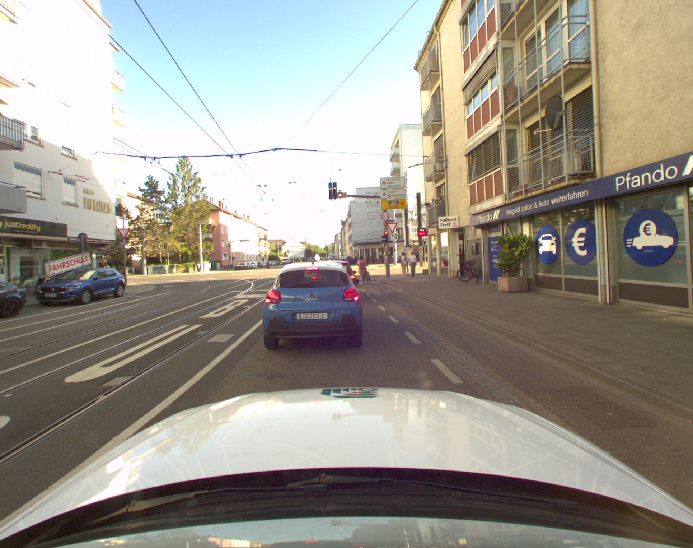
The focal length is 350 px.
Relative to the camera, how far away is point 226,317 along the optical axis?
9.36 meters

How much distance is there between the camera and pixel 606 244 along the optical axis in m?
8.17

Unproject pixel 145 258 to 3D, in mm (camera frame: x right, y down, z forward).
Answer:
(-33178, -2558, 57015)

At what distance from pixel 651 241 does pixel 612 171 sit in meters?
1.80

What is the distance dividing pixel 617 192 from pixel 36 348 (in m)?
12.0

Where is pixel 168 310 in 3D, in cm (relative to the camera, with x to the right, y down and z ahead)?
(-569, 114, 1115)

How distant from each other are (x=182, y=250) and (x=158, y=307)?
4944cm

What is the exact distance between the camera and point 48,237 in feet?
60.4

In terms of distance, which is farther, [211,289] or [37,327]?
[211,289]

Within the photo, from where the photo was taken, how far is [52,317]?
37.0 ft

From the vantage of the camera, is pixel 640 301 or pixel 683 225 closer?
pixel 683 225

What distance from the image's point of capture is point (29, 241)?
17933 mm

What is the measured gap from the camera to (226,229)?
73826 mm

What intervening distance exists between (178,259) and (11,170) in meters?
49.4

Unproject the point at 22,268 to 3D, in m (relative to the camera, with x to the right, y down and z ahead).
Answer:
(-17.73, -0.32, 18.97)

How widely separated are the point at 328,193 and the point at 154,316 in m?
15.1

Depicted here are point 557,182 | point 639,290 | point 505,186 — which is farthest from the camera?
point 505,186

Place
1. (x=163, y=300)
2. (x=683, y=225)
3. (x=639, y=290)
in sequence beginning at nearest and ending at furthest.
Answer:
(x=683, y=225), (x=639, y=290), (x=163, y=300)

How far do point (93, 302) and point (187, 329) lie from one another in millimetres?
11617

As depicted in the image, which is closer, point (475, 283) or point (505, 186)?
point (505, 186)

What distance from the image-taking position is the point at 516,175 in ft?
35.6

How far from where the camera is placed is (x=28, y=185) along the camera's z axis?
17187 millimetres

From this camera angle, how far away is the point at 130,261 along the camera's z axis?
6137 centimetres
